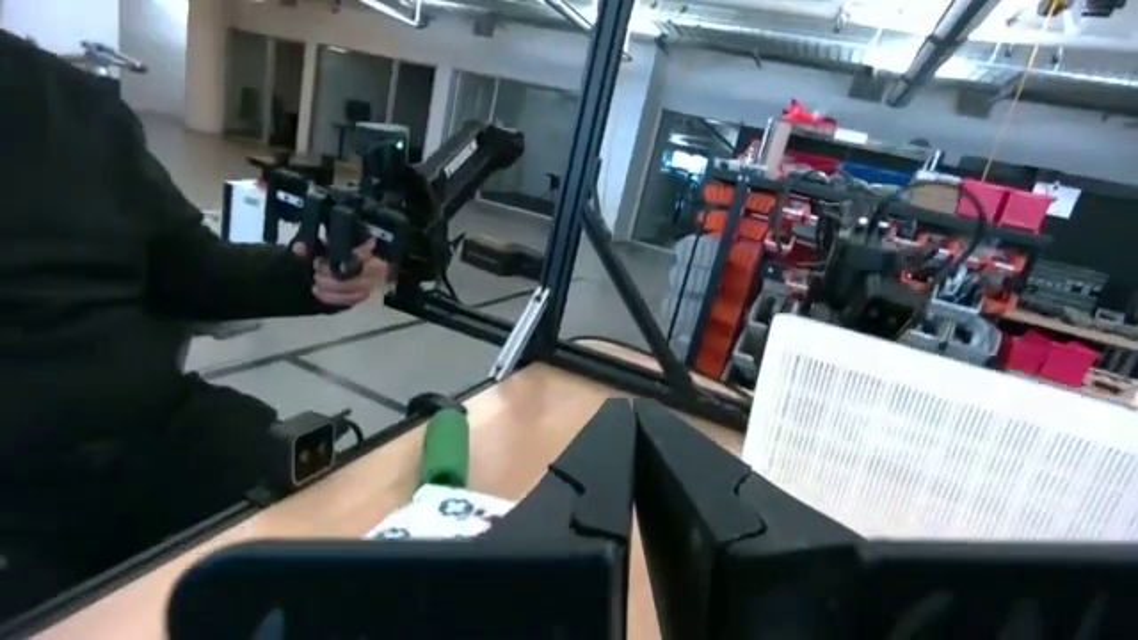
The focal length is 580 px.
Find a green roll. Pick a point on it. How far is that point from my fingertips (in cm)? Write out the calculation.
Where the fingertips would meet: at (627, 421), depth ≈ 10.9 cm
Green roll: at (445, 470), depth ≈ 46.2 cm
Forward = object depth - fingertip depth = 46.2 - 10.9 = 35.3 cm
Right of the fingertips ≈ -11.2 cm
Down from the fingertips ≈ 10.0 cm
Straight-line distance = √(forward² + right² + down²) = √(35.3² + (-11.2)² + 10.0²) = 38.4 cm
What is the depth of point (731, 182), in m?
2.562
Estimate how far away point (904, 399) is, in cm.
38.0
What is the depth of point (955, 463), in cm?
37.1
